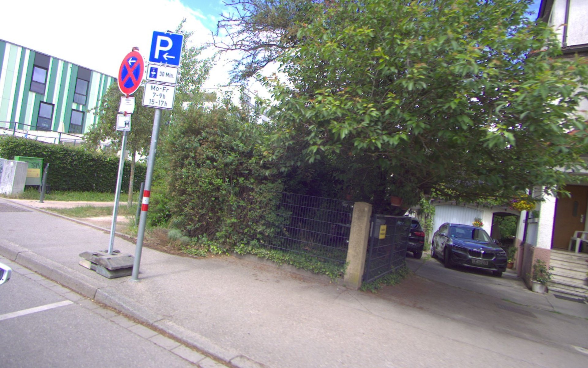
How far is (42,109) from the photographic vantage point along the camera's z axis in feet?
101

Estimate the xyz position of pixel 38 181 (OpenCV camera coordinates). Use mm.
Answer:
(-9436, -376, 11081)

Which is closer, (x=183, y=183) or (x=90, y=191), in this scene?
(x=183, y=183)

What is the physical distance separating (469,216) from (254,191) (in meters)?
13.7

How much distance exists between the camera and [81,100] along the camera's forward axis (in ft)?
113

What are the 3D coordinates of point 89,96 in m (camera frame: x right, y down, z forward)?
(-22.47, -10.05, 33.04)

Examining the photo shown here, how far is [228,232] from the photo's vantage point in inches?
238

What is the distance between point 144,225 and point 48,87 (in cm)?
3372

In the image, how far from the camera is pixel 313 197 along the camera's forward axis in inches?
378

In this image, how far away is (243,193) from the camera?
626cm

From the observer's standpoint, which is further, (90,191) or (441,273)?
(90,191)

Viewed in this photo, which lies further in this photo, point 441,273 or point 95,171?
point 95,171

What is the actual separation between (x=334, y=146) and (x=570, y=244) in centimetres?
1095

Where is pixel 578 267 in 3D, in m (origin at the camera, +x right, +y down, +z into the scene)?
(8.11, 2.08, 8.67)

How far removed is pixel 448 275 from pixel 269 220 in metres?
6.33

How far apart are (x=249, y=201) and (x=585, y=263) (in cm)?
969

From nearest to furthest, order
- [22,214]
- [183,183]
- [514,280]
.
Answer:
[183,183] < [22,214] < [514,280]

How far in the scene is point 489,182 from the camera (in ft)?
13.6

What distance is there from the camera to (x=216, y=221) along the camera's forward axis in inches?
241

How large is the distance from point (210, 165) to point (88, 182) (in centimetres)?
1039

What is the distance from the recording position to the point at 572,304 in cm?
725

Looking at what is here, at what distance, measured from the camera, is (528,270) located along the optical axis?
955 centimetres

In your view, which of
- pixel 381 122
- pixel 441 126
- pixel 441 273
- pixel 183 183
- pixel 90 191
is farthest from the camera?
pixel 90 191
